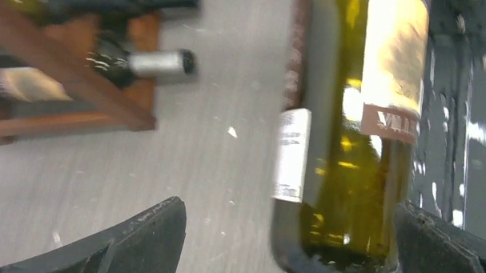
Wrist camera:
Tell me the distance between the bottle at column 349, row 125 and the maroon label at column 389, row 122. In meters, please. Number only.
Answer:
0.019
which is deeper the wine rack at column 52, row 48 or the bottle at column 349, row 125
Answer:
wine rack
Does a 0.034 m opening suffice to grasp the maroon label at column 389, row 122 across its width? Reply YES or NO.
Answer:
YES
